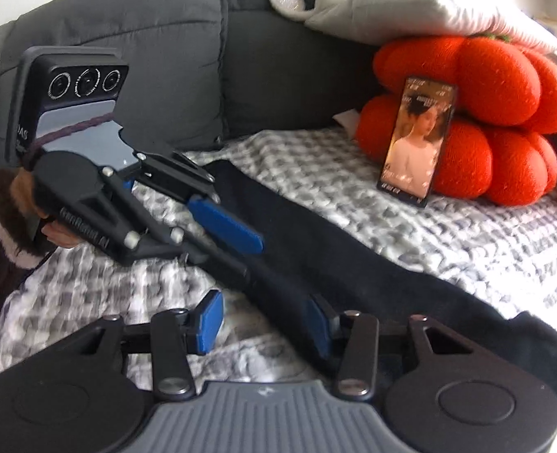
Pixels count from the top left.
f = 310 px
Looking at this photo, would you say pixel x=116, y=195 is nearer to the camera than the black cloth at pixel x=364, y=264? yes
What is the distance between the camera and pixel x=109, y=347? 67 mm
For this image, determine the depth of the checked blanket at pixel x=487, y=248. 282 mm
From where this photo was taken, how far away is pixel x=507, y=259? 264 mm
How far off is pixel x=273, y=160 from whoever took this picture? 461 mm
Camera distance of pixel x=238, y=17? 554 mm
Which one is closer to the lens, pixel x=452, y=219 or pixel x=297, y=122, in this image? pixel x=452, y=219
